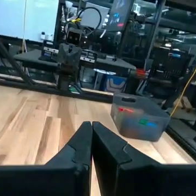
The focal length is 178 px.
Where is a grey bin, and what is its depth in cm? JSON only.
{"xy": [138, 122], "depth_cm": 50.1}
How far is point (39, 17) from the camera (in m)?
2.842
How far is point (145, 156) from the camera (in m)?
0.065
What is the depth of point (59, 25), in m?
2.936
